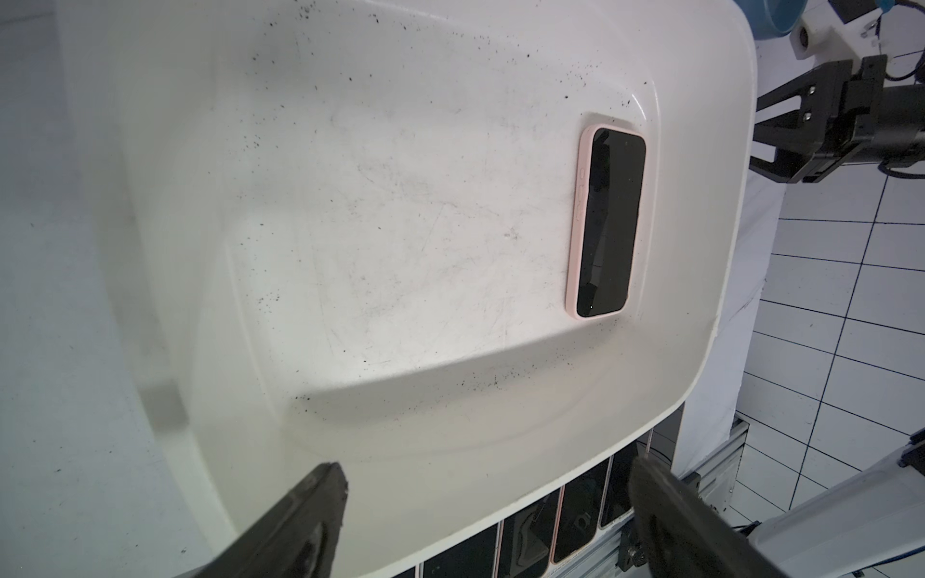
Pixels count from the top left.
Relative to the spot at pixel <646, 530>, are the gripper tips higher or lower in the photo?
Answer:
higher
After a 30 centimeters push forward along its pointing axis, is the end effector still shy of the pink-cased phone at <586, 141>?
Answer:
nope
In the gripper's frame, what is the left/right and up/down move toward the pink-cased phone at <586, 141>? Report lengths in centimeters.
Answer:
right by 8.6 centimeters, up by 7.0 centimeters
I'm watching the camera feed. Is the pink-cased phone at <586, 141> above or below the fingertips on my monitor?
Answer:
above
